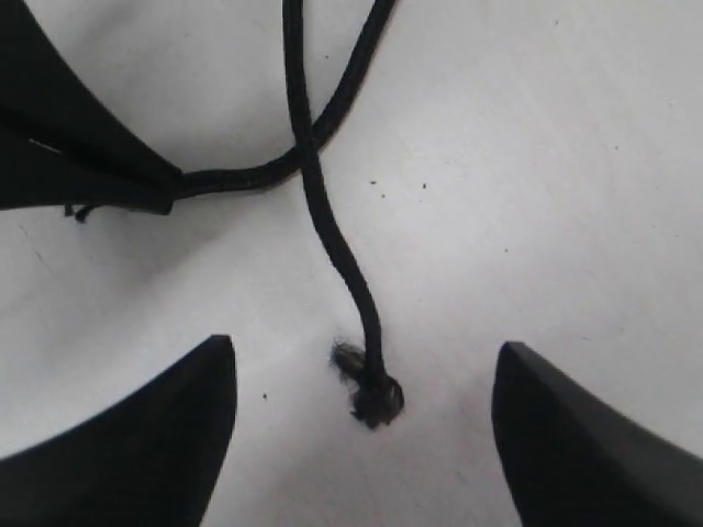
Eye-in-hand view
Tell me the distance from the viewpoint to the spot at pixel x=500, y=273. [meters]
0.171
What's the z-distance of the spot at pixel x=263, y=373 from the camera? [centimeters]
17.0
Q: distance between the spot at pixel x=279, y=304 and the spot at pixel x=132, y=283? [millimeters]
49
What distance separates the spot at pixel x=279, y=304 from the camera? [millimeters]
173
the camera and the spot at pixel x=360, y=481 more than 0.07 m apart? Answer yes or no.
yes
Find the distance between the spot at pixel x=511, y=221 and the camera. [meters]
0.173
